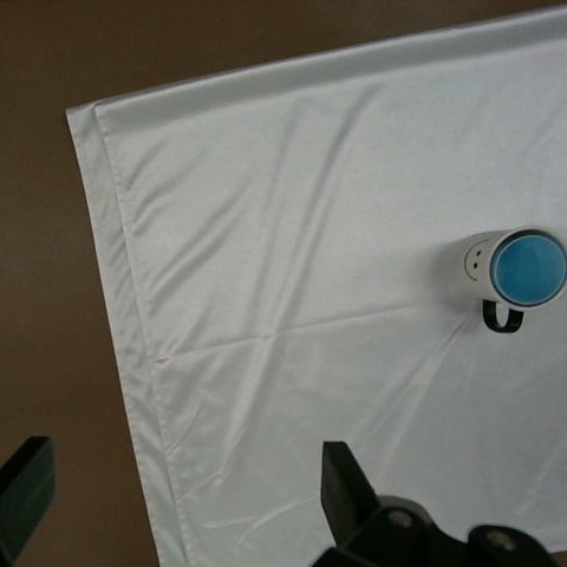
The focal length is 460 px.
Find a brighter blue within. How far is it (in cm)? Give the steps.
Location: (529, 265)
Endpoints: (493, 282), (564, 258)
Apparent span = √((564 - 493)² + (282 - 258)²) = 75 px
Real span ≈ 8.0 cm
Depth = focal length · real span / apparent span = 460 · 8.0 / 75 = 49.1 cm
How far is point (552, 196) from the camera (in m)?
0.574
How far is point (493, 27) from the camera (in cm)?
55.0
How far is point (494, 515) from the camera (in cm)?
61.8
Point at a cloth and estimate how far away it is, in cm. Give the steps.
Location: (282, 207)
Endpoints: (328, 53), (414, 500)
Apparent span = √((414 - 328)² + (500 - 53)²) = 455 px
Real span ≈ 60.1 cm
Depth = focal length · real span / apparent span = 460 · 60.1 / 455 = 60.8 cm
